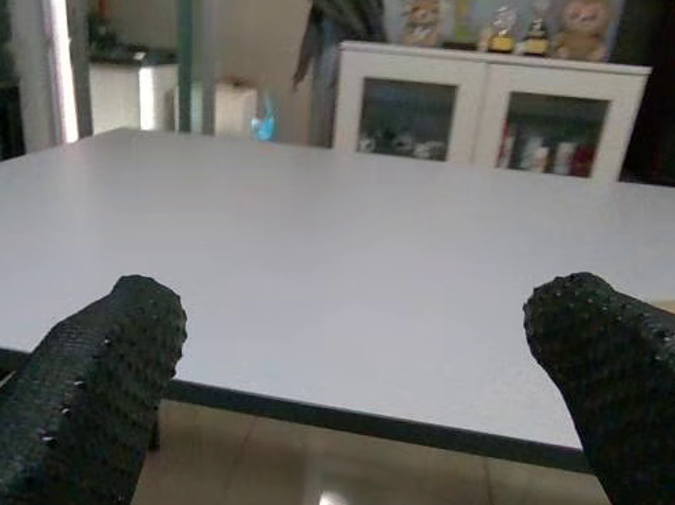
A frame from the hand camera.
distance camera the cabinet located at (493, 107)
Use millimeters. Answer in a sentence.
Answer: The cabinet located at (493, 107) sits 1211mm from the camera.
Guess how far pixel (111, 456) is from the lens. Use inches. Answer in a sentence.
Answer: From where the picture was taken, pixel (111, 456) is about 2.8in away.
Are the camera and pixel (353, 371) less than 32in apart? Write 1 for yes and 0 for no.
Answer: 1
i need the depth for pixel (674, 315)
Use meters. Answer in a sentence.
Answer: Along the camera's viewing axis, pixel (674, 315) is 0.080m out.
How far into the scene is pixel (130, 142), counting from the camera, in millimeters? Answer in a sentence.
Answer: In camera coordinates, pixel (130, 142) has a depth of 865mm.
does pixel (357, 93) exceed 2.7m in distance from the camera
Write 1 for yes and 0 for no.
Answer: 0
